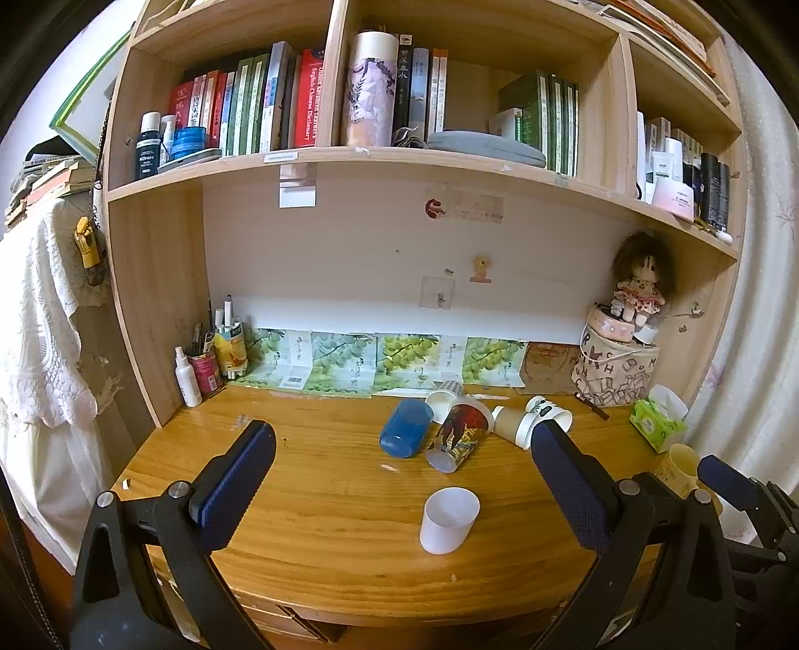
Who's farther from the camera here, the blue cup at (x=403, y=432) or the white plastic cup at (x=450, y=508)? The blue cup.
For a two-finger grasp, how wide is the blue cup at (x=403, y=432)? 6.8 centimetres.
